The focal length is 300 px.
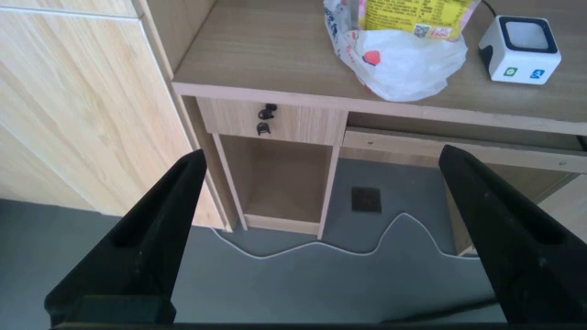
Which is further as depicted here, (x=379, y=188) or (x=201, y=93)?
(x=379, y=188)

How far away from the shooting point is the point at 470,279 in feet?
3.323

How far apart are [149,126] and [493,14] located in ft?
2.541

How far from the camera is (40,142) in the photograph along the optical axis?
2.395 feet

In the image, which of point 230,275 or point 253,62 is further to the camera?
point 230,275

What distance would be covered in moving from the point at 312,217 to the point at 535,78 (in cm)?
66.7

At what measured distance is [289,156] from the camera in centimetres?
111.9

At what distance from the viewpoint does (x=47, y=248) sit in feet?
3.461

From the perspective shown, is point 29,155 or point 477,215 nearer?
point 477,215

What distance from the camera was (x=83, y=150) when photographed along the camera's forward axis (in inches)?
28.89

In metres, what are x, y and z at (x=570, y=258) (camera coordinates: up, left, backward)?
(-0.021, -0.068, -0.074)

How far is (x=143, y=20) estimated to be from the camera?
44.7 cm

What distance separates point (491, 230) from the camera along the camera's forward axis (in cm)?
9.4

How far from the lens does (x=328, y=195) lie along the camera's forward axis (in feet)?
2.702

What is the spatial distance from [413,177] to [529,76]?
0.722 meters

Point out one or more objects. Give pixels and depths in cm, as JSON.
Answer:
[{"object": "grey floor", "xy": [303, 284], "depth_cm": 99.6}]

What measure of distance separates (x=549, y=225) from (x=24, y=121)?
2.939 feet

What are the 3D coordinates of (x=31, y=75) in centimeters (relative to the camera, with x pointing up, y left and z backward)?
(17.8, 48.0, -55.7)
